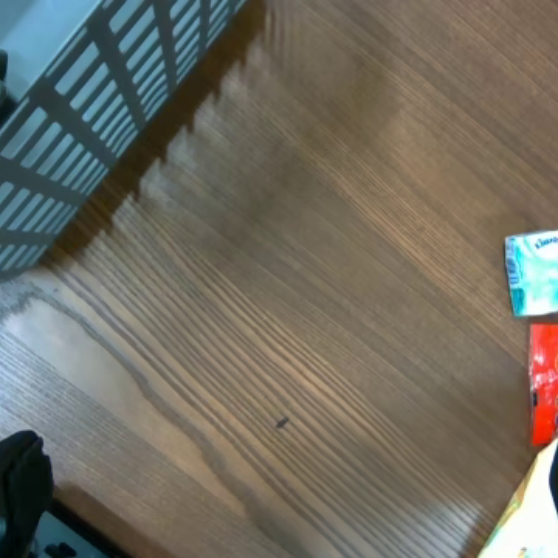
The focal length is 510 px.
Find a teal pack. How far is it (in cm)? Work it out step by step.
Location: (540, 262)
Endpoints: (535, 232), (547, 312)
Apparent size = √((547 − 535)² + (312 − 232)²) = 81 px
Actual size ≈ 7.1 cm
Distance from the camera = focal length × actual size ÷ apparent size = 510 × 7.1 ÷ 81 = 44.7 cm
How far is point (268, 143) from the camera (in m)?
0.437
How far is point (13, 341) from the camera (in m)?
0.411
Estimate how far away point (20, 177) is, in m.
0.240
